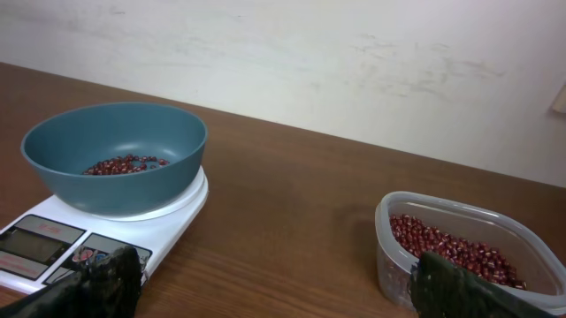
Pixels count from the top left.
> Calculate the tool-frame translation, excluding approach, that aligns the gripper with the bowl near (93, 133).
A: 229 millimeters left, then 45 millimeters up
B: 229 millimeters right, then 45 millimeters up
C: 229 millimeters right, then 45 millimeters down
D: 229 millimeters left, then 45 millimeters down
D
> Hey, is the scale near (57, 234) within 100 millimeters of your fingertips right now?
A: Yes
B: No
B
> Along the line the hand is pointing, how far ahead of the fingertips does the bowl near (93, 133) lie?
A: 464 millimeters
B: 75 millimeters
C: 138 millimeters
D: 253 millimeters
D
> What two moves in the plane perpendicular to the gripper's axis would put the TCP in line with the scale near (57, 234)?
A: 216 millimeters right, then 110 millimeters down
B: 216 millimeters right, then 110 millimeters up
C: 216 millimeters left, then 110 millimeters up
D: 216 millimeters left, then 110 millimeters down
D
